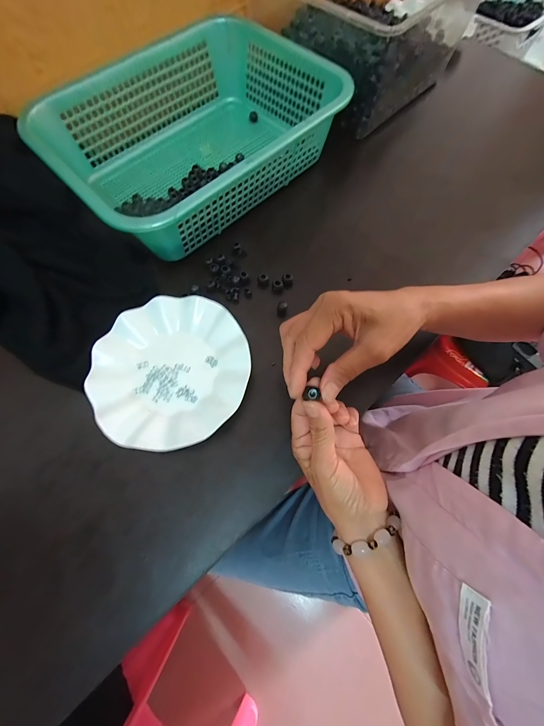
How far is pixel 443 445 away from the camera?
22.5 cm

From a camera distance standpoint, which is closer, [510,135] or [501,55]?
[510,135]

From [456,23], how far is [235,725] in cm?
172.0

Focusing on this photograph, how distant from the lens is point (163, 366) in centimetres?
35.4

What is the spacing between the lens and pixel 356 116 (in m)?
0.453

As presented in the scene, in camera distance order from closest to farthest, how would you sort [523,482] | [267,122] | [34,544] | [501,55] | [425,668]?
[523,482], [425,668], [34,544], [267,122], [501,55]

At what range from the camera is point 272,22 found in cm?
48.9

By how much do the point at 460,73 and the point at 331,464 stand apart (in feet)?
2.715

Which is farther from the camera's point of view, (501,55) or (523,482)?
(501,55)

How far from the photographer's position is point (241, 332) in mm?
351

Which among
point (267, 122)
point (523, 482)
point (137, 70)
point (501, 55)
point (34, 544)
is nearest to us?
point (523, 482)

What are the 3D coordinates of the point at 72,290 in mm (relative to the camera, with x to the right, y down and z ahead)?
(-238, -87, 338)

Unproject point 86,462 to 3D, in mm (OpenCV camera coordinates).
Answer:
(-209, 112, 319)

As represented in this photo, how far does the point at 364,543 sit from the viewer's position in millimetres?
236

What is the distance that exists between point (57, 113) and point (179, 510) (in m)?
0.545

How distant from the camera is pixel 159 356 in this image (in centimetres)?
35.8

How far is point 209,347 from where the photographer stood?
1.185ft

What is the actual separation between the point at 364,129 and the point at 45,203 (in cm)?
48.6

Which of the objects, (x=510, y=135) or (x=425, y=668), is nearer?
(x=425, y=668)

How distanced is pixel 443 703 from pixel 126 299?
1.629 ft

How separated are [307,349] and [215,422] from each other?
0.146 meters

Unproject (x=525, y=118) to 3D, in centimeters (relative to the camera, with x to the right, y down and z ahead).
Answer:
(47.1, -45.5, 52.7)

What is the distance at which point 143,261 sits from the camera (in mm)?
385
